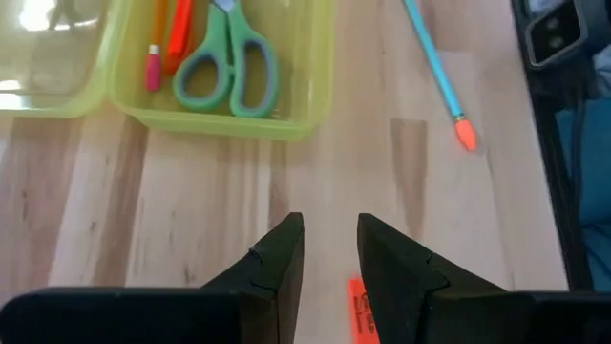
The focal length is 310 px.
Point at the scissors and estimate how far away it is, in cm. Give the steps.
Location: (225, 14)
Opposite edges: (193, 52), (277, 64)
Apparent size = √((277 − 193)² + (64 − 52)²) = 85 px
Actual size ≈ 6.5 cm
Distance from the camera = focal length × actual size / apparent size = 310 × 6.5 / 85 = 23.7 cm
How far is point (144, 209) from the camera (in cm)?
21.6
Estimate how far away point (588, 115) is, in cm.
25.6
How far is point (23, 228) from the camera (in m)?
0.203
